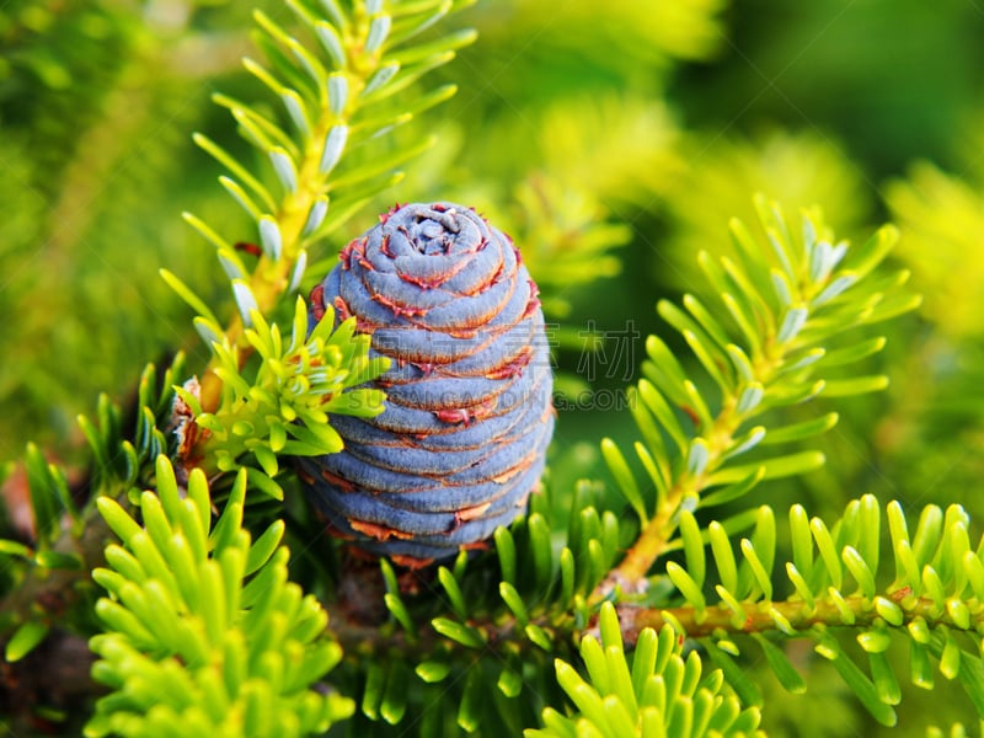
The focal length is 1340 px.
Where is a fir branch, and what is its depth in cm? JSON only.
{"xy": [747, 372], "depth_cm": 20.6}
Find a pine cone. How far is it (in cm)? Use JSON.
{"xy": [437, 385], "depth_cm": 18.3}
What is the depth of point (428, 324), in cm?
18.2
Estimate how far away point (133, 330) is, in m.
0.242
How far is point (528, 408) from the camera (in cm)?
19.1
